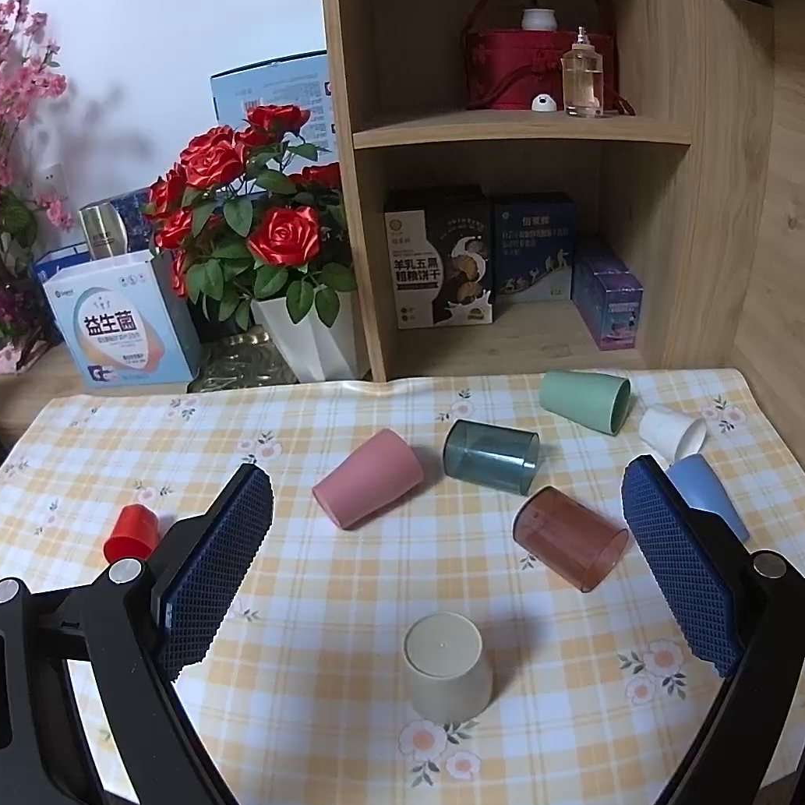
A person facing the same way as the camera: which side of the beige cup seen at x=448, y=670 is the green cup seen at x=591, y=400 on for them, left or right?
right
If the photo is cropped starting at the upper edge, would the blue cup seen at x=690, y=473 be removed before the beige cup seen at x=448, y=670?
yes
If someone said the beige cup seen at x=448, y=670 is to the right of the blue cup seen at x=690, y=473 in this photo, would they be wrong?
yes
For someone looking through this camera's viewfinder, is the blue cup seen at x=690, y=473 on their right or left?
right
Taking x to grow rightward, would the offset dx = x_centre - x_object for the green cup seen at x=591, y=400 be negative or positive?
negative
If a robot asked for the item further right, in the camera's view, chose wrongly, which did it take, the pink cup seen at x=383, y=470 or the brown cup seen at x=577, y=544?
the pink cup
